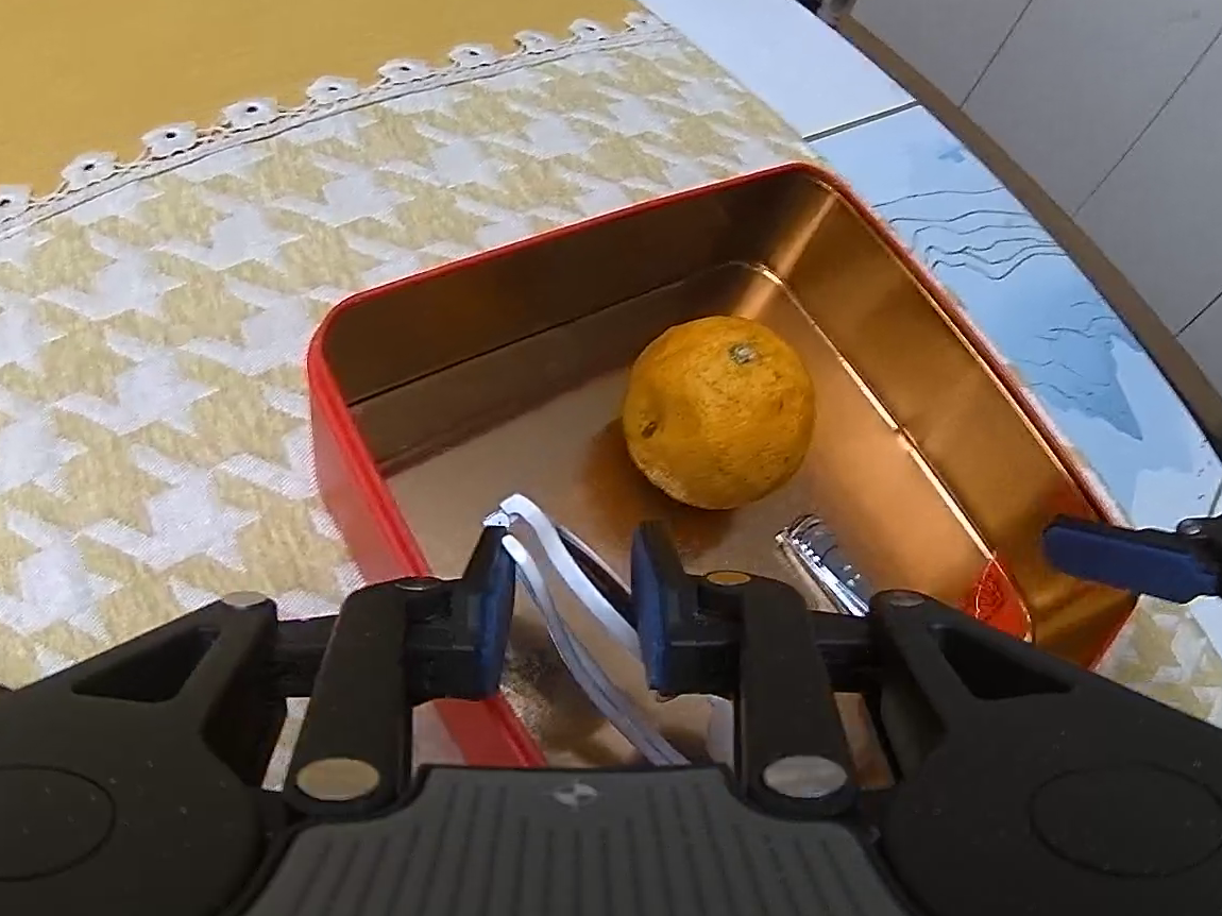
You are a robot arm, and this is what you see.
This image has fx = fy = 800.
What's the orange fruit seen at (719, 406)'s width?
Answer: Around 2 in, I'd say.
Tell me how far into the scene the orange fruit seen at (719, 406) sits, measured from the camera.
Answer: The camera is 8 in from the orange fruit seen at (719, 406).
